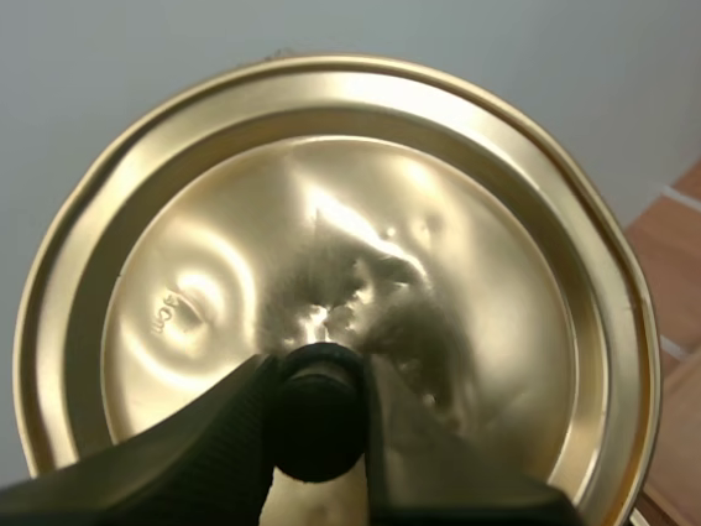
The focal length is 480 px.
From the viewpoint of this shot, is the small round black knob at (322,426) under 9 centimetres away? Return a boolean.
false
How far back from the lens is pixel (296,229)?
13.6 centimetres
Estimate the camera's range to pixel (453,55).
29.9 centimetres
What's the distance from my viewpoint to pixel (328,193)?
13.5 centimetres
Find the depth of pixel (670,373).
53.3 centimetres
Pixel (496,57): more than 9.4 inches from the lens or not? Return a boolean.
true
